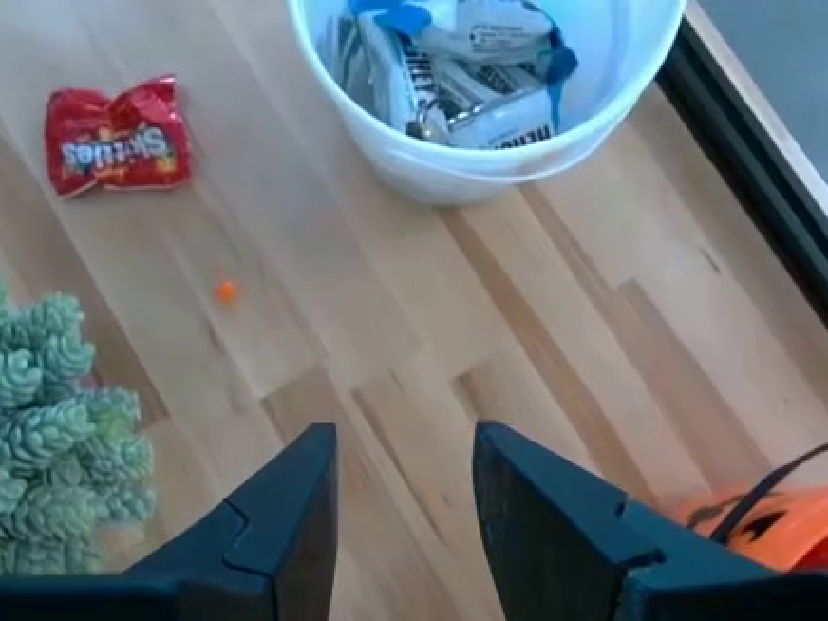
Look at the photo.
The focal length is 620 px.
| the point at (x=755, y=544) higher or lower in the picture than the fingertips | lower |
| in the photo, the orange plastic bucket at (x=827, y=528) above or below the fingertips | below |
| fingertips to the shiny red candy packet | 29 centimeters |
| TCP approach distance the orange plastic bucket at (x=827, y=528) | 6 centimeters |
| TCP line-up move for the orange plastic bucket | 13 centimeters right; 6 centimeters down |
